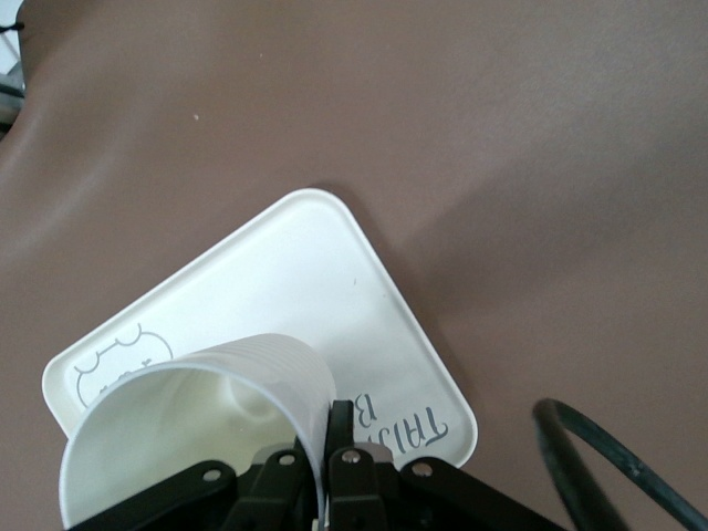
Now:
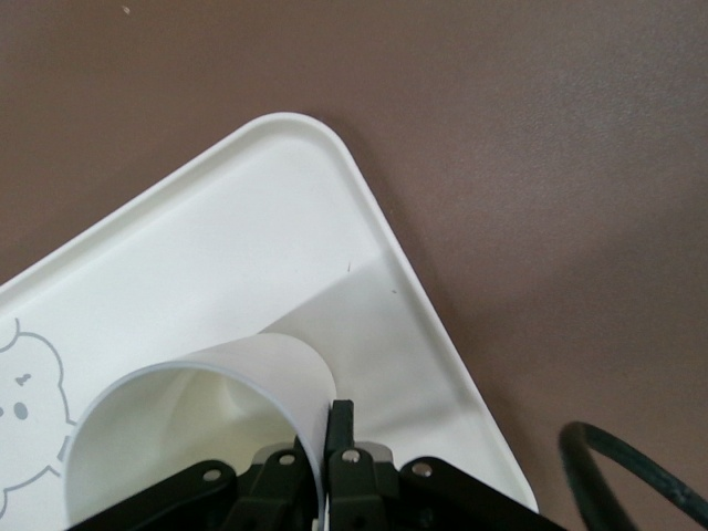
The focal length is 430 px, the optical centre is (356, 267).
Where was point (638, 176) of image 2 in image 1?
[533, 220]
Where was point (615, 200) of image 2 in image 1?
[520, 236]
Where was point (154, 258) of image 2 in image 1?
[227, 282]
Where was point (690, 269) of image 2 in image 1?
[567, 278]
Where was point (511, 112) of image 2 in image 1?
[453, 181]
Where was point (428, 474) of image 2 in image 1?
on the gripper
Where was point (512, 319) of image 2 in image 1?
[459, 312]
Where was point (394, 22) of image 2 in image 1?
[375, 124]
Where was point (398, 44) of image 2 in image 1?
[378, 139]
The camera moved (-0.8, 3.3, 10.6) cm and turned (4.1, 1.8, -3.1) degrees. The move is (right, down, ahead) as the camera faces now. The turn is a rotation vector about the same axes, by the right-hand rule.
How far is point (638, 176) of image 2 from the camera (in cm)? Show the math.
Same point in image 1: (533, 220)
Lens distortion: small
Corrected for the turn = (533, 220) rotated by (-4.1, -1.8, 3.1) degrees = (518, 260)
Disparity in x = 518 − 638 = -120 px
Pixels from centre = 518 − 356 = 162 px
Depth = (focal length × move right − pixels from centre × move ahead) / disparity = (430 × (-0.8) − 162 × 10.6) / (-120) = (-344 − 1717.2) / (-120) = -2061.2 / (-120) = 17.2 cm
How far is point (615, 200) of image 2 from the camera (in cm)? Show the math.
Same point in image 1: (520, 236)
Lens distortion: small
Corrected for the turn = (520, 236) rotated by (-4.1, -1.8, 3.1) degrees = (505, 275)
Disparity in x = 505 − 615 = -110 px
Pixels from centre = 505 − 356 = 149 px
Depth = (focal length × move right − pixels from centre × move ahead) / disparity = (430 × (-0.8) − 149 × 10.6) / (-110) = (-344 − 1579.4) / (-110) = -1923.4 / (-110) = 17.5 cm
